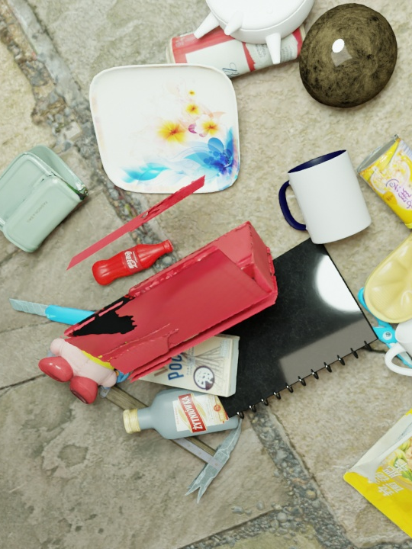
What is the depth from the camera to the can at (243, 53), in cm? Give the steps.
Edges: (167, 52), (300, 50)
Physical span parallel to the image plane: about 16.5 cm
Apparent span = sqrt((300 - 167)^2 + (52 - 50)^2) = 133 px
Focal length: about 700 px
Depth = focal length * physical span / apparent span = 700 * 16.5 / 133 = 86.8 cm
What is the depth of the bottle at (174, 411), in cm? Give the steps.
Edges: (124, 422), (222, 405)
Physical span parallel to the image plane: about 14.6 cm
Apparent span = sqrt((222 - 124)^2 + (422 - 405)^2) = 99 px
Depth = focal length * physical span / apparent span = 700 * 14.6 / 99 = 103.2 cm
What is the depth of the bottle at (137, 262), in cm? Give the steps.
Edges: (93, 276), (172, 244)
Physical span parallel to the image plane: about 12.0 cm
Apparent span = sqrt((172 - 93)^2 + (276 - 244)^2) = 85 px
Depth = focal length * physical span / apparent span = 700 * 12.0 / 85 = 98.8 cm
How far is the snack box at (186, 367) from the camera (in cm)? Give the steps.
Edges: (140, 377), (234, 393)
Physical span parallel to the image plane: about 13.5 cm
Apparent span = sqrt((234 - 140)^2 + (393 - 377)^2) = 95 px
Depth = focal length * physical span / apparent span = 700 * 13.5 / 95 = 99.5 cm
